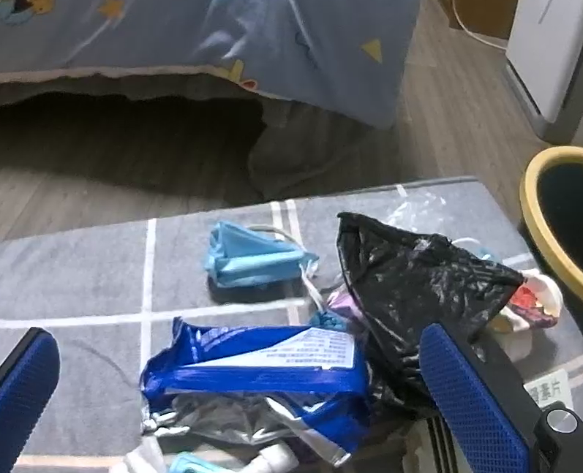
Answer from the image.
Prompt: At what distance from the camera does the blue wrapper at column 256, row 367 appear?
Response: 25.7 cm

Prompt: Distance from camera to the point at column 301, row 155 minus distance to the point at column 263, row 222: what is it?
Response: 35.4 cm

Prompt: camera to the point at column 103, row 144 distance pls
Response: 83.2 cm

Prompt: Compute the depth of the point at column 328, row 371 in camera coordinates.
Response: 24.7 cm

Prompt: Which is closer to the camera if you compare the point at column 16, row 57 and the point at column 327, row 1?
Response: The point at column 327, row 1

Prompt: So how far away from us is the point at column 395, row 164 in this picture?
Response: 84.5 cm

